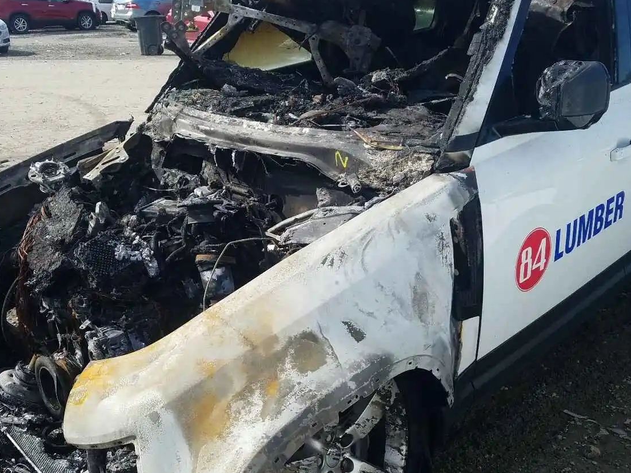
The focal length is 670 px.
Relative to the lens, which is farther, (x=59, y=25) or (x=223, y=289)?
(x=59, y=25)

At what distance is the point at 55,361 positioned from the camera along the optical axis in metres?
2.59

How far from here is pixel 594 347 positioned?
12.3 ft

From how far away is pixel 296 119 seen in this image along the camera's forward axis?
10.1ft

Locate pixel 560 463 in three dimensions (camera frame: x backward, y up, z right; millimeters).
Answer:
(-2914, -982, 1060)

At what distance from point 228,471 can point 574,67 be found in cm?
181

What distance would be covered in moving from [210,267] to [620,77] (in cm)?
198

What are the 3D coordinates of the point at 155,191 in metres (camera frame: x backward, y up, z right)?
(-3.44, 0.23, -0.83)

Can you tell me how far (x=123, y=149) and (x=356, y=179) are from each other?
5.71 feet

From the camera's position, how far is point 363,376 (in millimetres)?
1875

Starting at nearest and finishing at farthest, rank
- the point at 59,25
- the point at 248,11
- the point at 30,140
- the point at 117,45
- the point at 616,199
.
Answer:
the point at 616,199
the point at 248,11
the point at 30,140
the point at 117,45
the point at 59,25

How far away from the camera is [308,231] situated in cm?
232

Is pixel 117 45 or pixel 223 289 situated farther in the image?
pixel 117 45

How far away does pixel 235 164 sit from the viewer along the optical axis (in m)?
3.06

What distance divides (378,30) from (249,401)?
2825 mm

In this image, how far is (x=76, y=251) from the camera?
271 centimetres

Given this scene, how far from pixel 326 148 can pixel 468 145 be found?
1.95 feet

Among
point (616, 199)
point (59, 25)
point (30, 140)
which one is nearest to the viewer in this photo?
point (616, 199)

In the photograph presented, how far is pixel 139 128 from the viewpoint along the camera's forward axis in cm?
371

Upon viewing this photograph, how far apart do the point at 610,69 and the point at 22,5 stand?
2733cm

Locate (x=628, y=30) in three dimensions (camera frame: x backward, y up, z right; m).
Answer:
(-3.12, 0.93, 1.41)

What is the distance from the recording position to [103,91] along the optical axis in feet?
41.3

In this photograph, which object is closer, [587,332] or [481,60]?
[481,60]
